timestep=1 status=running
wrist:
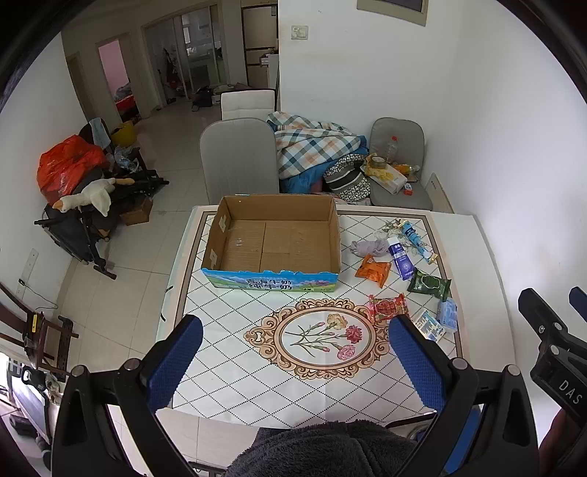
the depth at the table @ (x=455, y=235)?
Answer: about 70 centimeters
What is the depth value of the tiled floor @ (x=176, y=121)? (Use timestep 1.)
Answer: about 279 centimeters
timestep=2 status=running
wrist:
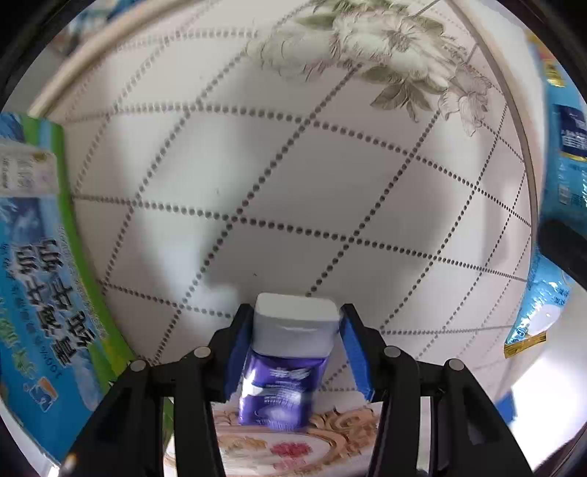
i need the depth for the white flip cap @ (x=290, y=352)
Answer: about 10 centimeters
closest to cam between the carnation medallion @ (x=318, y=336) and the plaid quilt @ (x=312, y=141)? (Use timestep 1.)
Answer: the carnation medallion
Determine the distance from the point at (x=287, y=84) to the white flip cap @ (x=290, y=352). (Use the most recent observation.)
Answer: about 13 centimeters
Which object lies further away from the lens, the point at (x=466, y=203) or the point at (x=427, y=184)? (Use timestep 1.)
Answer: the point at (x=427, y=184)
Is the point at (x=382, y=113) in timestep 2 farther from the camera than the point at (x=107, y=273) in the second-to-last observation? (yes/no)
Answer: no
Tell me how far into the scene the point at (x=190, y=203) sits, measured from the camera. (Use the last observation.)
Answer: about 10 centimeters
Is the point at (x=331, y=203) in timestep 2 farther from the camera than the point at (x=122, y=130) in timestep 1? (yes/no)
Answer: no
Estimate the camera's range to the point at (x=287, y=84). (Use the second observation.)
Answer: about 9 centimeters
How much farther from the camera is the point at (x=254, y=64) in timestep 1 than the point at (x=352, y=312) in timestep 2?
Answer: 261 centimeters
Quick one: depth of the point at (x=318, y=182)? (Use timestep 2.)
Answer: about 10 centimeters
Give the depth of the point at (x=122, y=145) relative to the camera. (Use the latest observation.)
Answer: about 9 centimeters
